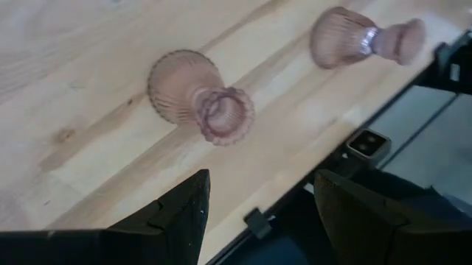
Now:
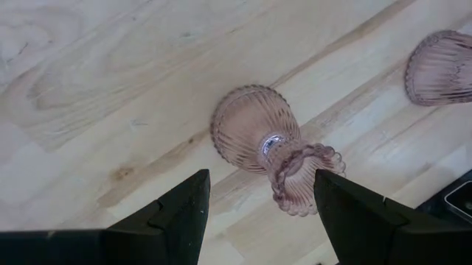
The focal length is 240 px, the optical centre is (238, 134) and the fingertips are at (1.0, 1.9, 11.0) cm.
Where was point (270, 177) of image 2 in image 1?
[199, 120]
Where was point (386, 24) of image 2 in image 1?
out of view
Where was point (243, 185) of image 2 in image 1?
[182, 142]
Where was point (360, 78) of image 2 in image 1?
[275, 45]
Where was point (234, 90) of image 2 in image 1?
[166, 54]
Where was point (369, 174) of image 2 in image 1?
[289, 128]
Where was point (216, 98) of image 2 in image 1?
[150, 62]
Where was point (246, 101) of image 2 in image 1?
[178, 64]
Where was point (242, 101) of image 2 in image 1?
[174, 64]
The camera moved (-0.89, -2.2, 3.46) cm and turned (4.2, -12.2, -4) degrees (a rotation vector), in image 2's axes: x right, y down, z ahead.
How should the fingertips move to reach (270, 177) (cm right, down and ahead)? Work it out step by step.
Match in image 1: (199, 120)
Lens distortion: small
Corrected for the turn = (199, 120) rotated by (-4.2, 12.2, 4) degrees = (251, 137)
Parallax in y = 137 - 177 = -40 px
Pixels from centre = 137 - 134 = 3 px
Depth = (focal length * move down - pixels from centre * move ahead) / parallax = (240 * (-2.2) - 3 * 3.46) / (-40) = (-528 - 10.38) / (-40) = -538.38 / (-40) = 13.5 cm
Right of the camera = (x - centre x) * depth / focal length = (270 - 238) * 13.5 / 240 = 1.8 cm
Down from the camera = (y - centre y) * depth / focal length = (177 - 134) * 13.5 / 240 = 2.4 cm
From the fingertips = (right, down, depth) - fingertips = (1.8, 2.4, 13.5) - (1.0, 1.9, 11.0) = (0.8, 0.5, 2.5) cm
If I closed now, would that point be between the fingertips? no
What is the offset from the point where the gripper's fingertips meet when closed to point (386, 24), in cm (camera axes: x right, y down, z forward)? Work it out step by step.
Match in image 1: out of view, so can't triangulate
Depth ~ 19.7 cm
Right of the camera ~ 12.3 cm
Down from the camera ~ -9.2 cm
From the fingertips = (right, down, depth) - fingertips = (12.3, -9.2, 19.7) - (1.0, 1.9, 11.0) = (11.3, -11.1, 8.7) cm
If I closed now, would that point be between the fingertips? no
